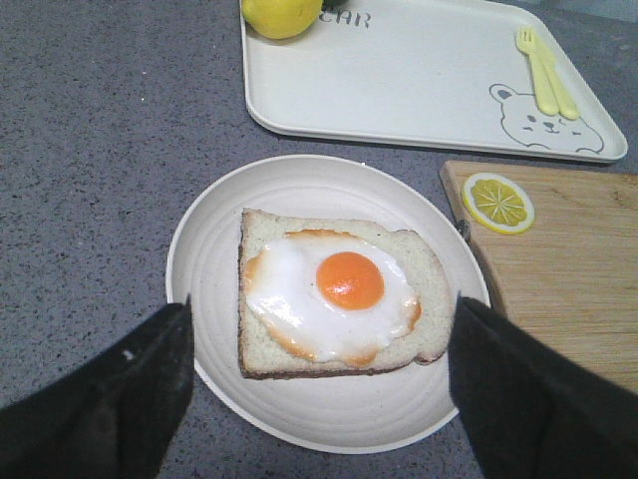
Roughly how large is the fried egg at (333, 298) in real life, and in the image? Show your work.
Physical span ~ 8.9 cm
Endpoints: (285, 235), (376, 353)
Span in pixels = sqrt((376 - 285)**2 + (353 - 235)**2) = 149 px
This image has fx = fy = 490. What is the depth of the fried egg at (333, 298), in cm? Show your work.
Distance from the camera = focal length * physical span / span in pixels = 490 * 8.9 / 149 = 29.3 cm
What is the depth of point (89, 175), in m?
0.33
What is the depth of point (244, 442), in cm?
25.3
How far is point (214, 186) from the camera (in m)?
0.31
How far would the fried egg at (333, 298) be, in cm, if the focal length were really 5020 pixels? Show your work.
Distance from the camera = focal length * physical span / span in pixels = 5020 * 8.9 / 149 = 299.9 cm
